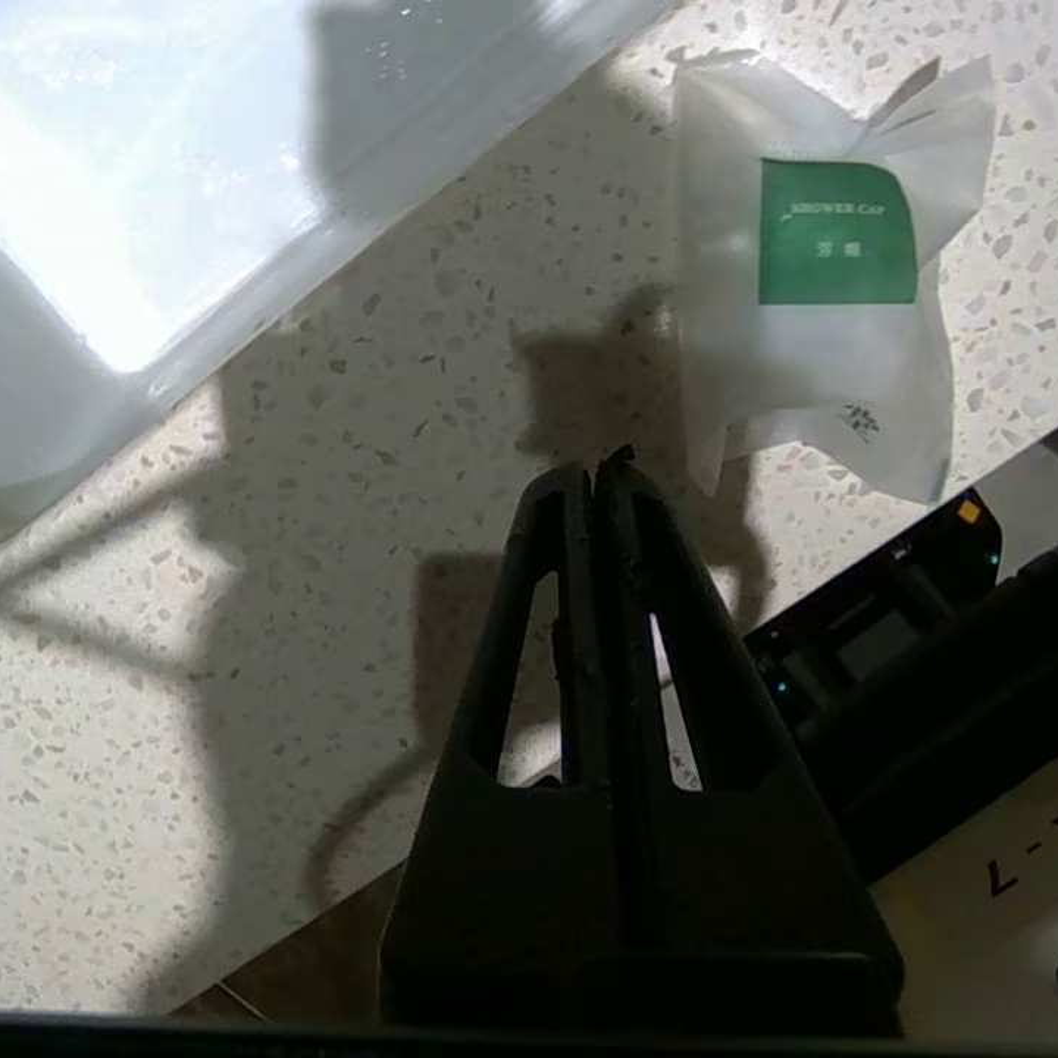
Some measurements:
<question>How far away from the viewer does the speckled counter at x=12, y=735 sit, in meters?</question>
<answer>Maybe 0.236 m.</answer>
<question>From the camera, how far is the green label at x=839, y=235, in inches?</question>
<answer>That's 7.0 in.</answer>
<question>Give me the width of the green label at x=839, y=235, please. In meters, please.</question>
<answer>My estimate is 0.028 m.</answer>
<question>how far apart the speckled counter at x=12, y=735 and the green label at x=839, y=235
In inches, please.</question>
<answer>~8.7 in</answer>
